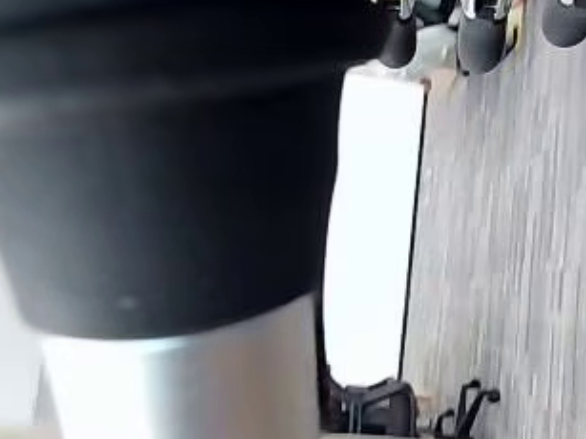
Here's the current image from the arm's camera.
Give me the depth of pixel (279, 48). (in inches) The camera is 2.2in from pixel (279, 48).
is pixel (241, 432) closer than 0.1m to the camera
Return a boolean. true
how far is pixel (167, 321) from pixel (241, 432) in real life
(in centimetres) ~1.6cm
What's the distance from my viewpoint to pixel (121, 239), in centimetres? It's 6.3cm away.
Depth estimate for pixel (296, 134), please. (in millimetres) 62mm or so.
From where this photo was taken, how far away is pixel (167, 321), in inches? Roughly 2.6in.
